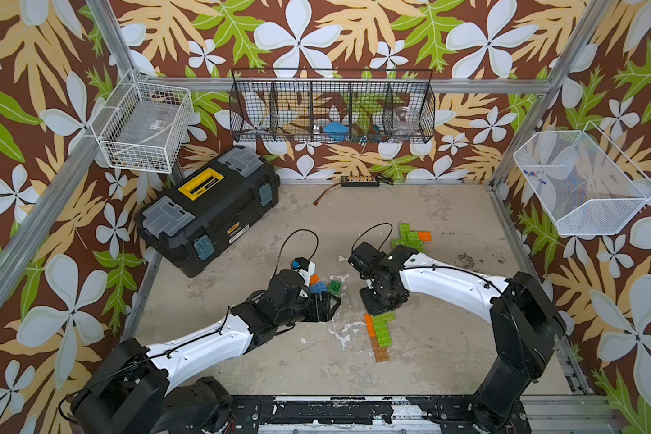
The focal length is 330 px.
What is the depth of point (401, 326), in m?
0.894
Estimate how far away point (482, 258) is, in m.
1.032
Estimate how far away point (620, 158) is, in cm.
73.6
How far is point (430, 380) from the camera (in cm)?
81.6
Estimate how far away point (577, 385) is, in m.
0.825
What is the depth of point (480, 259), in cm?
103.0
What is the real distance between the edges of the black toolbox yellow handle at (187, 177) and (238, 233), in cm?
22.5
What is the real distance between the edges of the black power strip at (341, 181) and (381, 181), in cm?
14.8
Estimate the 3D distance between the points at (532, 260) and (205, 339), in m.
1.039
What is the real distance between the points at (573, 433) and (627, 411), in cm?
12.2
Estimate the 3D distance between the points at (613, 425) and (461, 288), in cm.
61.5
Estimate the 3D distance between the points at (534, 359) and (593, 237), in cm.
53.6
